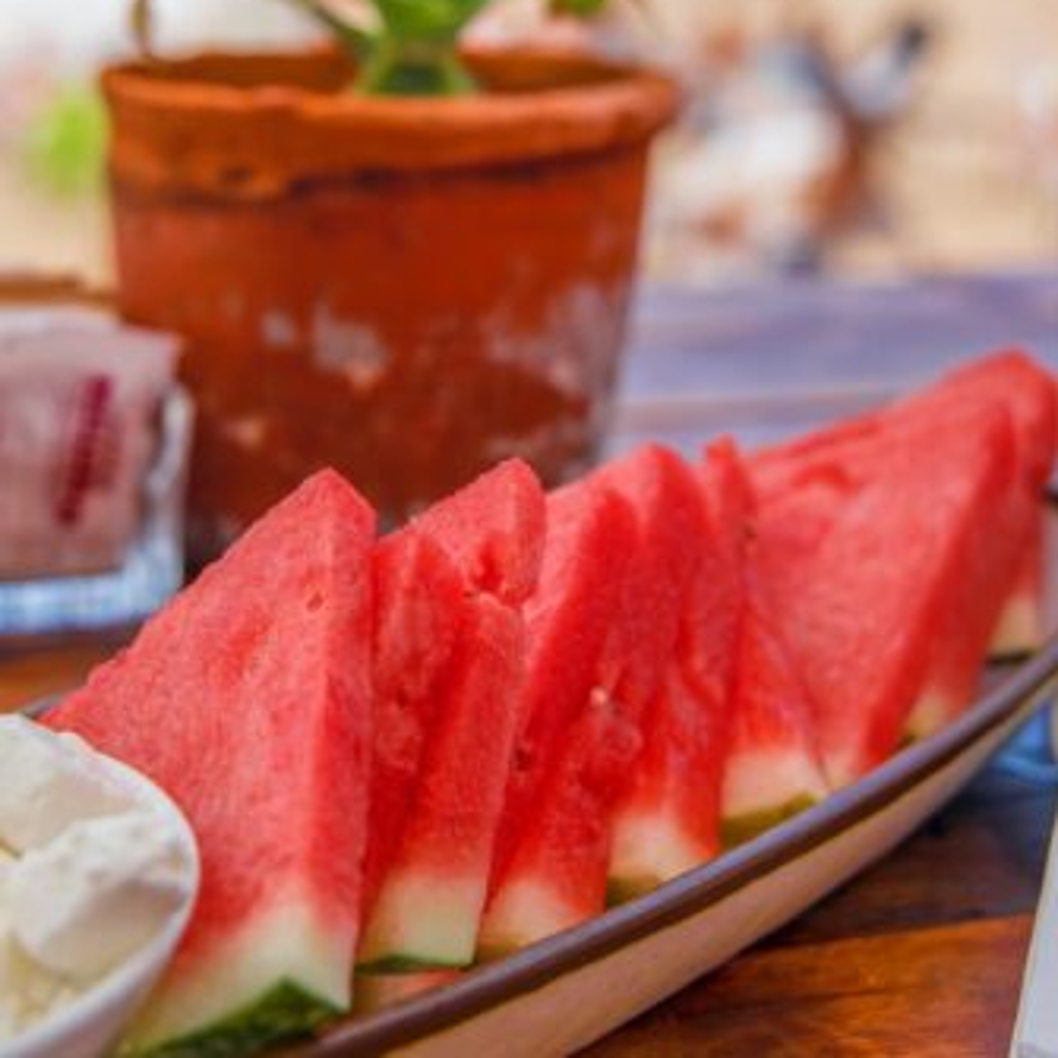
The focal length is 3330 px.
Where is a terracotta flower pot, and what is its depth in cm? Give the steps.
Location: (380, 270)
Endpoints: (121, 276), (633, 257)
Apparent span = sqrt((633 - 121)^2 + (276 - 257)^2) = 512 px
True span: about 12.0 cm
Depth = focal length * true span / apparent span = 3330 * 12.0 / 512 = 78.0 cm
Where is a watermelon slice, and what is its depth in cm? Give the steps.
Location: (446, 715)
Endpoints: (408, 967), (478, 481)
Apparent span = sqrt((478 - 408)^2 + (967 - 481)^2) = 491 px
True span: about 8.7 cm
Depth = focal length * true span / apparent span = 3330 * 8.7 / 491 = 59.0 cm
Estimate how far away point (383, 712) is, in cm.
58.7
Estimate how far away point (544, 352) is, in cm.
79.3
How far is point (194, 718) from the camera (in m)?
0.59
